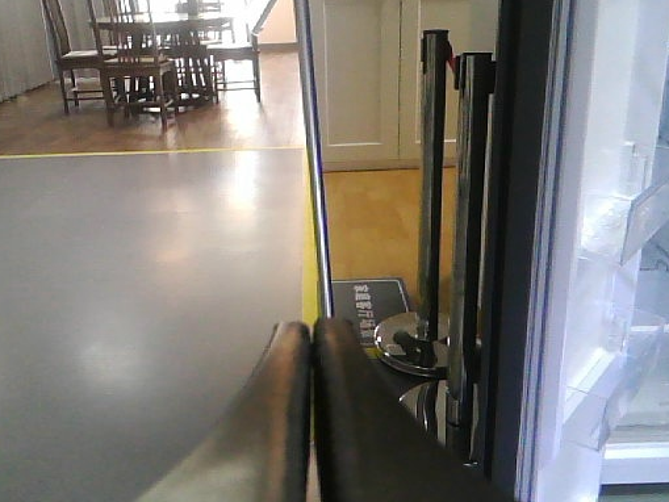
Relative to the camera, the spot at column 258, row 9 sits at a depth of 974 millimetres.
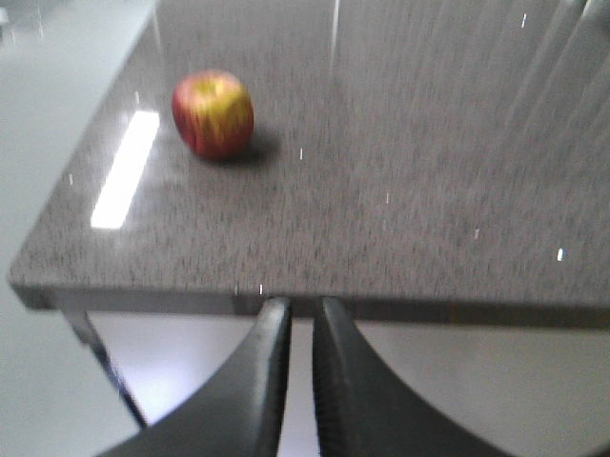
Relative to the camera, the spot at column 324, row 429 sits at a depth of 84 millimetres.
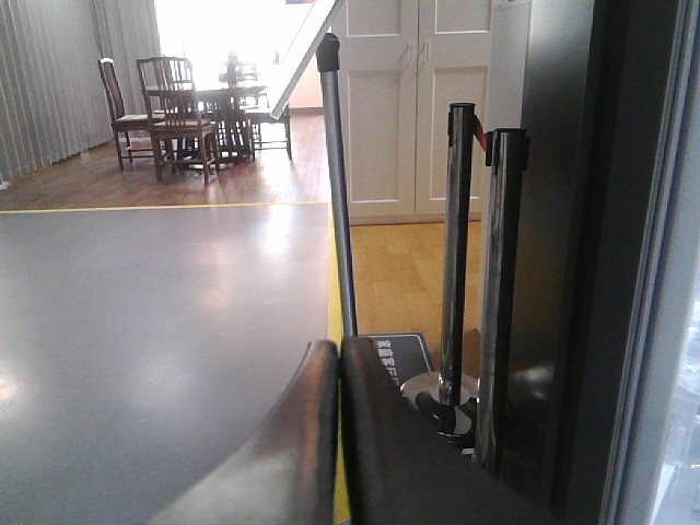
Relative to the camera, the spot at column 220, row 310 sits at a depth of 2346 millimetres.
